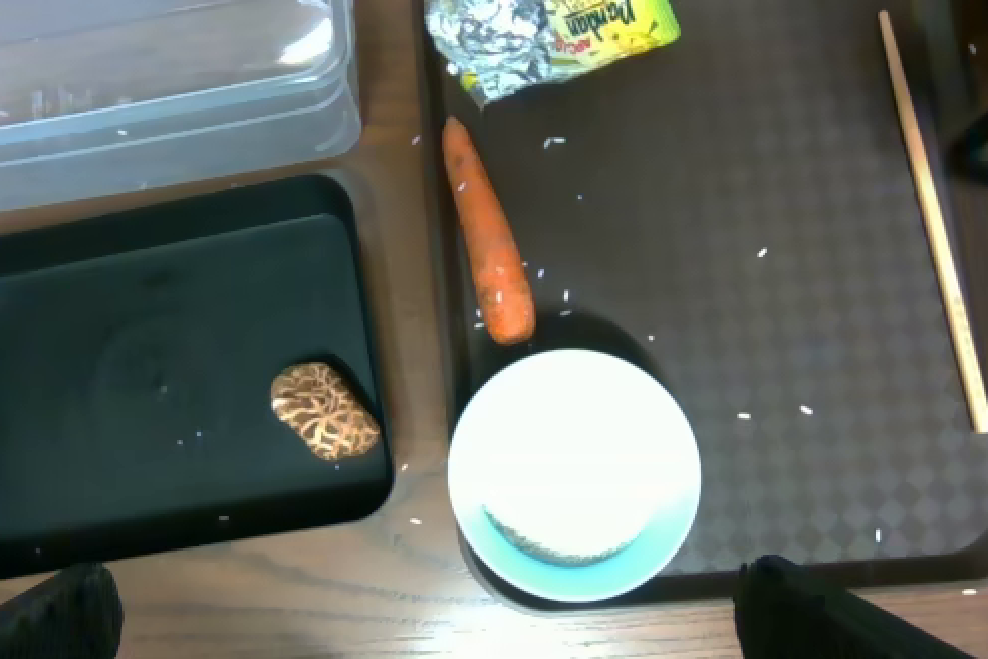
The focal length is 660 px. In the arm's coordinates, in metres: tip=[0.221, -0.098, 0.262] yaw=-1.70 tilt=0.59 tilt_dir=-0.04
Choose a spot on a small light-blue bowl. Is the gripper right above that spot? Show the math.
Small light-blue bowl: at (575, 473)
Going straight down, the gripper lands at: (452, 491)
Offset right in the picture ~ 0.063 m
Offset up in the picture ~ 0.008 m
Picture right, in the arm's axes = (cos(yaw), sin(yaw)) = (cos(-1.70), sin(-1.70)) = (-0.129, -0.992)
Picture up, in the arm's axes = (-sin(yaw), cos(yaw)) = (0.992, -0.129)
Move = offset right * picture right + offset up * picture up = 0.063 * (-0.129, -0.992) + 0.008 * (0.992, -0.129) = (0.000, -0.064) m
Goal = tip + move = (0.221, -0.098) + (0.000, -0.064) = (0.221, -0.162) m
Distance to move = sqrt(0.000**2 + (-0.064)**2) = 0.064 m
Lined up (within 0.02 m)? 0.064 >= 0.02, so no
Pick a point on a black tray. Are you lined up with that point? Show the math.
Black tray: at (23, 463)
Going straight down, the gripper lands at: (452, 491)
Offset right in the picture ~ -0.256 m
Offset up in the picture ~ 0.008 m
Picture right, in the arm's axes = (cos(yaw), sin(yaw)) = (cos(-1.70), sin(-1.70)) = (-0.129, -0.992)
Picture up, in the arm's axes = (-sin(yaw), cos(yaw)) = (0.992, -0.129)
Move = offset right * picture right + offset up * picture up = -0.256 * (-0.129, -0.992) + 0.008 * (0.992, -0.129) = (0.041, 0.253) m
Goal = tip + move = (0.221, -0.098) + (0.041, 0.253) = (0.262, 0.155) m
Distance to move = sqrt(0.041**2 + 0.253**2) = 0.256 m
Lined up (within 0.02 m)? 0.256 >= 0.02, so no
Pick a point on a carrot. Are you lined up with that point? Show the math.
Carrot: at (488, 232)
Going straight down, the gripper lands at: (452, 491)
Offset right in the picture ~ 0.018 m
Offset up in the picture ~ 0.136 m
Picture right, in the arm's axes = (cos(yaw), sin(yaw)) = (cos(-1.70), sin(-1.70)) = (-0.129, -0.992)
Picture up, in the arm's axes = (-sin(yaw), cos(yaw)) = (0.992, -0.129)
Move = offset right * picture right + offset up * picture up = 0.018 * (-0.129, -0.992) + 0.136 * (0.992, -0.129) = (0.133, -0.035) m
Goal = tip + move = (0.221, -0.098) + (0.133, -0.035) = (0.354, -0.133) m
Distance to move = sqrt(0.133**2 + (-0.035)**2) = 0.138 m
Lined up (within 0.02 m)? 0.138 >= 0.02, so no
